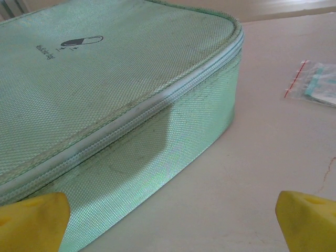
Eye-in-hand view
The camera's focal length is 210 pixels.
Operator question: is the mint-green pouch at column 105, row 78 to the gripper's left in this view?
yes
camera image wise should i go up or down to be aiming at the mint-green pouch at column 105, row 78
up
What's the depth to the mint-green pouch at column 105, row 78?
140 mm
